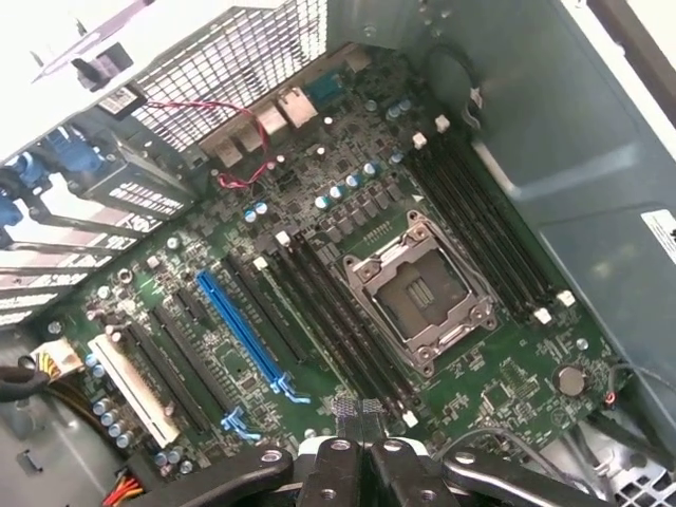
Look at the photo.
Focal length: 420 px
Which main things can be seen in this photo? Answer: Computer case, motherboard, CPU socket, memory slots, expansion slots, cables, gripper
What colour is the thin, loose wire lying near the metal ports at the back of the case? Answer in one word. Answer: Red
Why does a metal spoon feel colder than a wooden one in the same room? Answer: Metal conducts heat away from your hand faster than wood does.
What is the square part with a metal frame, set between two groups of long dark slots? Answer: It is a CPU socket on the motherboard.
What's the range from the camera to the CPU socket @ (423,295)? No need to be exact. Answer: around 29 centimeters
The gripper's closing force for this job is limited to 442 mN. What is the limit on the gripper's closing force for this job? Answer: 442 mN
